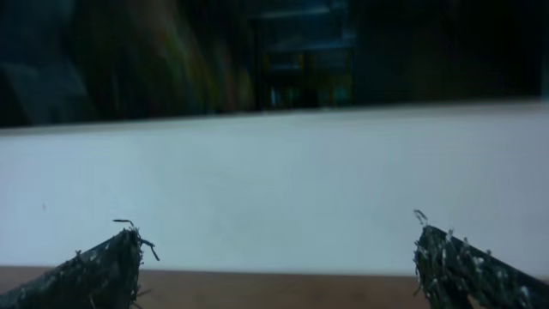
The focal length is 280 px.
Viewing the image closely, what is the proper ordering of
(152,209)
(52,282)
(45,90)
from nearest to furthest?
1. (52,282)
2. (152,209)
3. (45,90)

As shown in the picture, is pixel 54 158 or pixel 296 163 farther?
pixel 54 158

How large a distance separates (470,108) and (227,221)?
574 mm

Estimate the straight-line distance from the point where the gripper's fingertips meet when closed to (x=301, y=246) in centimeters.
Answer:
57.1

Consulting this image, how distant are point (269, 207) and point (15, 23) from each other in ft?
2.84

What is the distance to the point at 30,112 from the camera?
77.9 centimetres

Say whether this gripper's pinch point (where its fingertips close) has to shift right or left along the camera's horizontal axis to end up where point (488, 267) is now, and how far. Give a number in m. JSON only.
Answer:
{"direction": "right", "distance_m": 0.055}

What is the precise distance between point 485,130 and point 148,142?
736 millimetres

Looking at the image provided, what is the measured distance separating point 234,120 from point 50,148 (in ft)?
1.62

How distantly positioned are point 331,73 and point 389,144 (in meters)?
0.22

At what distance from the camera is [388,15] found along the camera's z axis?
0.63 meters

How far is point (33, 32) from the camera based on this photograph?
30.00 inches

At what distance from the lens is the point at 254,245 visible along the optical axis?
0.65 m

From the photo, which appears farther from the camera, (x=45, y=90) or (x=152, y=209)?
(x=45, y=90)

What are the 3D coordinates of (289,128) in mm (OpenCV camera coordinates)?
(39, -55, 614)

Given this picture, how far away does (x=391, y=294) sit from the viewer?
1.931 ft

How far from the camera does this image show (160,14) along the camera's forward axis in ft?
2.33

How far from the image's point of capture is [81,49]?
74.7 cm

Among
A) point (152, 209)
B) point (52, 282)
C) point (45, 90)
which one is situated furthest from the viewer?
point (45, 90)

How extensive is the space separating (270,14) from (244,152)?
1.123 feet

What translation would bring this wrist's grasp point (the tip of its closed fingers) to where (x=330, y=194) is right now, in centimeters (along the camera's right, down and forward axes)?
(13.0, 5.6, 52.0)

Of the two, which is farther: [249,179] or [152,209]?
[152,209]

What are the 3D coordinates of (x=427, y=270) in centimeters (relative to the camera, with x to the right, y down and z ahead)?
(5.1, 3.8, 9.0)

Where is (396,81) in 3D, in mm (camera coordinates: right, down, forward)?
(289, -167, 642)

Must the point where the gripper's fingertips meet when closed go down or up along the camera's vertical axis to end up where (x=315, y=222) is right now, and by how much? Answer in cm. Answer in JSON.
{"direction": "down", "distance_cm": 12.1}

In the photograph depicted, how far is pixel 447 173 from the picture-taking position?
0.58m

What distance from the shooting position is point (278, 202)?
0.63 metres
